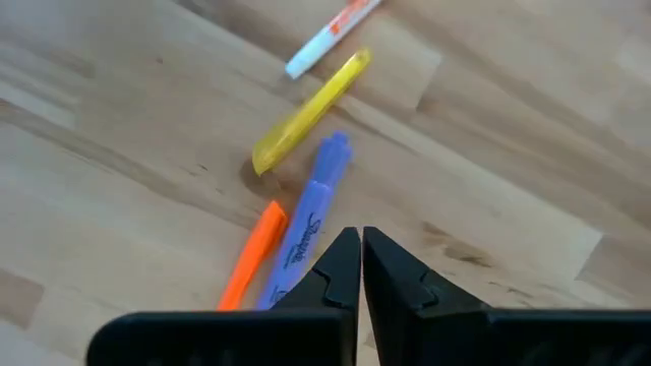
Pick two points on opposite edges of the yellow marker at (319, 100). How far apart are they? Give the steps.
True size: about 9.2 cm
Endpoints: (253, 168), (369, 51)
Size in the image = sqrt((369 - 253)^2 + (168 - 51)^2) = 165 px
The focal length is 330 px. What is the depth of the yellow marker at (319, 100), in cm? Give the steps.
Distance = focal length * true size / size in the image = 330 * 9.2 / 165 = 18.4 cm
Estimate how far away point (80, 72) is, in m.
0.18
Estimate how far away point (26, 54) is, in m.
0.17
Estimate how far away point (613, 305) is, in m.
0.22
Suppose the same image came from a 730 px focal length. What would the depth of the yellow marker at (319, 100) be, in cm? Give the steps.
Distance = focal length * true size / size in the image = 730 * 9.2 / 165 = 40.7 cm
